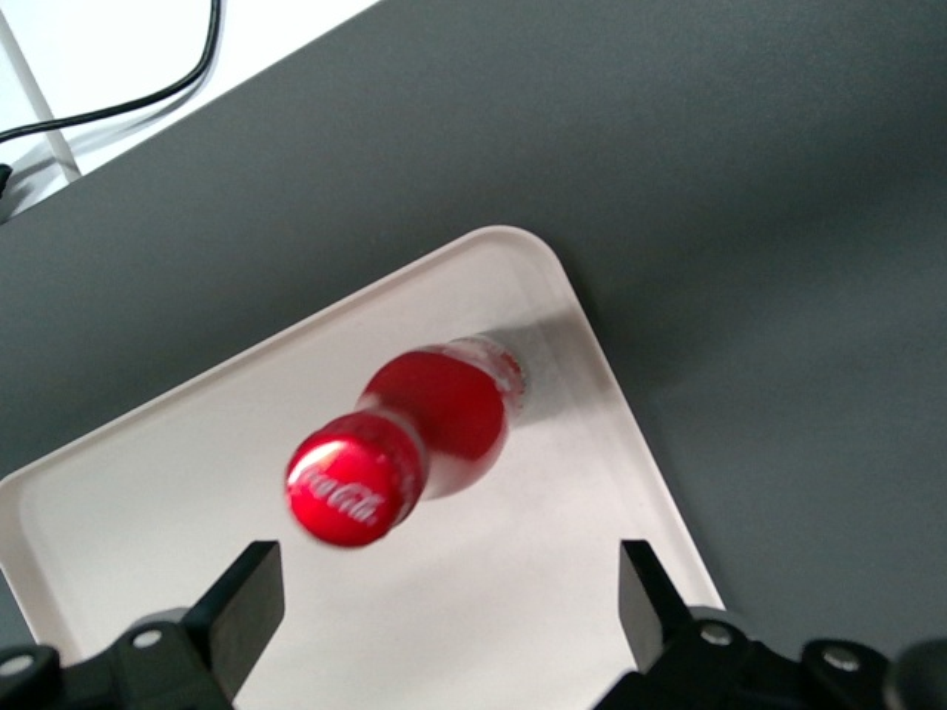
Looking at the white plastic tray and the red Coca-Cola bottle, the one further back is the white plastic tray.
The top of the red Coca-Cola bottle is 17.0 cm above the tabletop.
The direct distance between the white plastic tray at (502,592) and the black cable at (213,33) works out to 34.2 cm.
